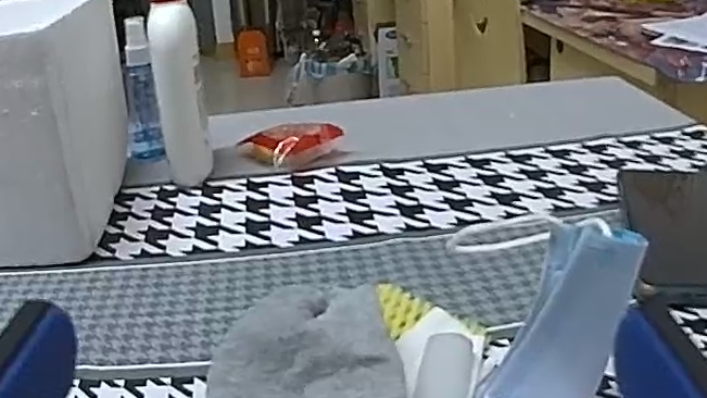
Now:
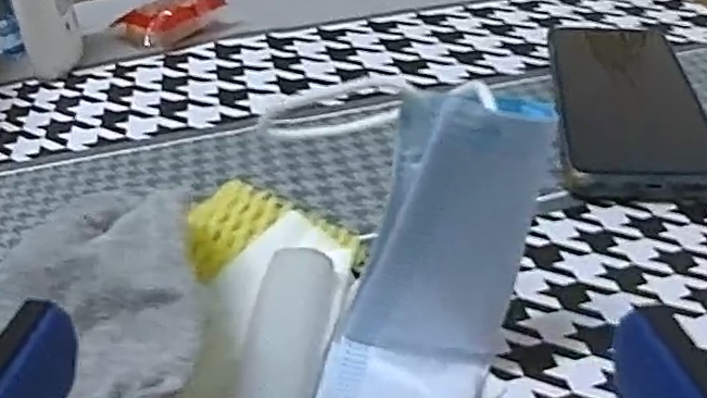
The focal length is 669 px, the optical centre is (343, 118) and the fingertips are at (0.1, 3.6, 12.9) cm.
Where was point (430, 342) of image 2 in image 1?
out of view
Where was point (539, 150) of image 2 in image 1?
[640, 266]
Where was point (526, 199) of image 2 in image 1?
[622, 302]
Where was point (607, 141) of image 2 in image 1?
[665, 261]
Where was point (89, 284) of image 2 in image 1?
[317, 350]
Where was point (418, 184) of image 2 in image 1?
[559, 287]
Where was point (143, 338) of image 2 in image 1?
[359, 388]
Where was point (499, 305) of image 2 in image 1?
[597, 377]
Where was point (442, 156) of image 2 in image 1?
[577, 268]
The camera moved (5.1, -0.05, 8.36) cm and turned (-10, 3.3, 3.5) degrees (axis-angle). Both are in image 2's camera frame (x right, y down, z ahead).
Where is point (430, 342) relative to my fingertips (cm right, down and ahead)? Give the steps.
In image 1: out of view, so can't triangulate
Estimated depth ~ 19.1 cm
Right of the camera ~ 2.6 cm
Down from the camera ~ 6.7 cm
From the fingertips = (right, down, depth) - fingertips = (2.6, 6.7, 19.1) - (0.1, 3.6, 12.9) = (2.5, 3.1, 6.2) cm
Would closing now pinch that exact spot? no
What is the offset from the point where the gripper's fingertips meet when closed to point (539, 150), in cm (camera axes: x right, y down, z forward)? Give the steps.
In image 1: (640, 266)
Lens distortion: too large to triangulate
Estimated depth ~ 16.3 cm
Right of the camera = (x - centre x) * depth / focal length = (539 - 343) * 16.3 / 669 = 4.8 cm
Down from the camera = (y - centre y) * depth / focal length = (150 - 118) * 16.3 / 669 = 0.8 cm
From the fingertips = (right, down, depth) - fingertips = (4.8, 0.8, 16.3) - (0.1, 3.6, 12.9) = (4.7, -2.8, 3.4) cm
Would closing now pinch that exact spot? no
